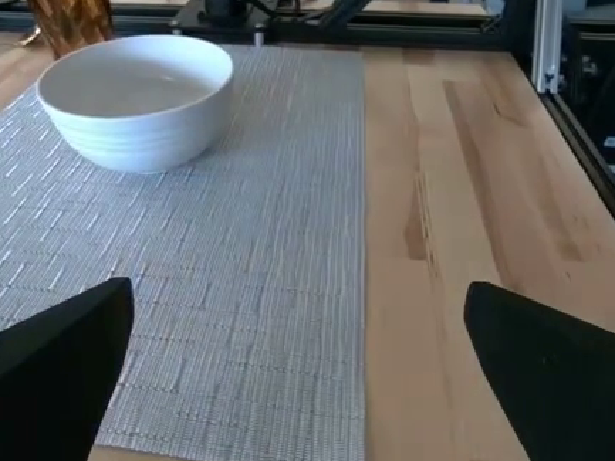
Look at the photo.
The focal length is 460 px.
Ranking pixel x=585, y=173 and the placemat at x=165, y=292 by distance from the camera, which comes out farther?
Answer: Pixel x=585, y=173
Ranking pixel x=337, y=152 and pixel x=240, y=240 by distance from the camera, which comes out farther?
Answer: Pixel x=337, y=152
Ranking pixel x=548, y=34 and pixel x=314, y=370 by distance from the camera, which comes out farther?
Answer: Pixel x=548, y=34
